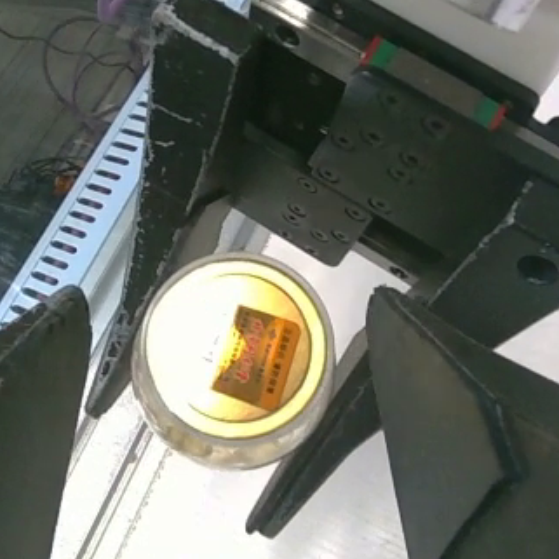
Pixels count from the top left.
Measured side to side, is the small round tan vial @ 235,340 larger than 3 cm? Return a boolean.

true

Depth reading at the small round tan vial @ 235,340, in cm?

13.6

